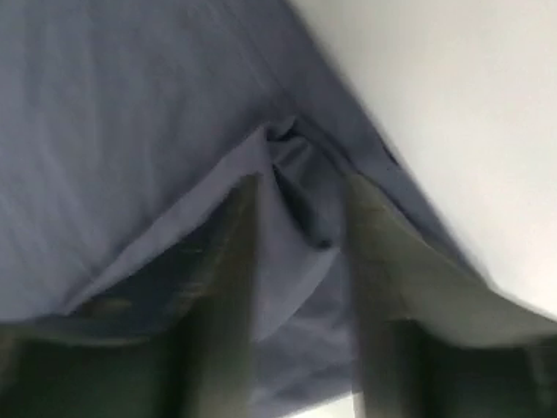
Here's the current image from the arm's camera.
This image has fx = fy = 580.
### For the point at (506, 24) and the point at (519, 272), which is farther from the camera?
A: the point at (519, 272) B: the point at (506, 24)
A

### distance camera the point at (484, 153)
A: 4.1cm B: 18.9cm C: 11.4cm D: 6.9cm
B

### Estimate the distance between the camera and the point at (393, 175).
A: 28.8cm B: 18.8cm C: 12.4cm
B

